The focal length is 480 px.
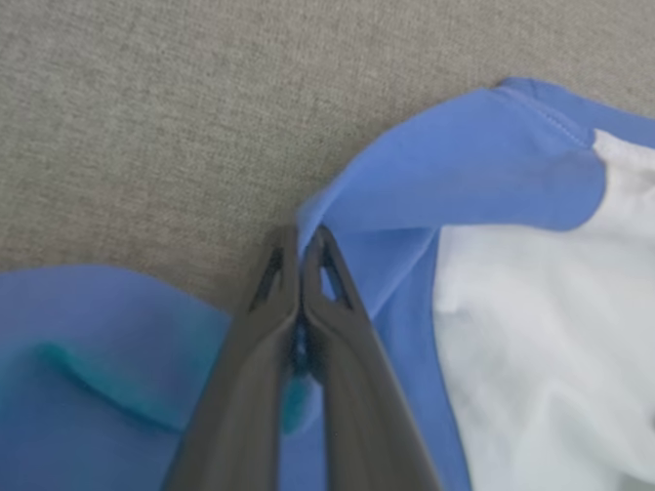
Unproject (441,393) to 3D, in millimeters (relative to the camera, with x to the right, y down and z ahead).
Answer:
(30, 39, 135)

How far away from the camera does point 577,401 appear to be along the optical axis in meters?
0.15

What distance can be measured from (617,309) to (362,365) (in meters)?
0.13

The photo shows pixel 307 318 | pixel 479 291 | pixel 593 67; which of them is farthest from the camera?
pixel 593 67

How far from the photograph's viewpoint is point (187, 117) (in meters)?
0.11

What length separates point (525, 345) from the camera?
5.72 inches

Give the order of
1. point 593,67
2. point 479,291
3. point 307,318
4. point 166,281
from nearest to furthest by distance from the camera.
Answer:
point 307,318 < point 166,281 < point 479,291 < point 593,67

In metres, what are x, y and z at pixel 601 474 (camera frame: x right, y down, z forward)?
(0.080, 0.067, 0.152)

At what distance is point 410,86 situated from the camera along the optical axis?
0.14m

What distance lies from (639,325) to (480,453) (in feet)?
0.25

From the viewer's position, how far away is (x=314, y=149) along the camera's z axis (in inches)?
4.98

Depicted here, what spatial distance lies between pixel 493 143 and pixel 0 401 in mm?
145

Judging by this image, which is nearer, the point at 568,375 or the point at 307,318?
the point at 307,318

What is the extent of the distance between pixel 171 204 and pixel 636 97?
173mm

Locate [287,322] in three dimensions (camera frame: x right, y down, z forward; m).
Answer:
(-0.007, 0.013, 0.081)

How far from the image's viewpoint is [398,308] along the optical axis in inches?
5.26

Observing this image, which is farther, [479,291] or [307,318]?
[479,291]

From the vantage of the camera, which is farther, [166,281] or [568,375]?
[568,375]

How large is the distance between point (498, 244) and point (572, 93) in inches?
2.54

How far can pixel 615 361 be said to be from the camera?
161 mm

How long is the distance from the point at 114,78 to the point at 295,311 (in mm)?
73

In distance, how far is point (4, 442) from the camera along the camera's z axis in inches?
3.60

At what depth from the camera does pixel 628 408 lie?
15.9 cm
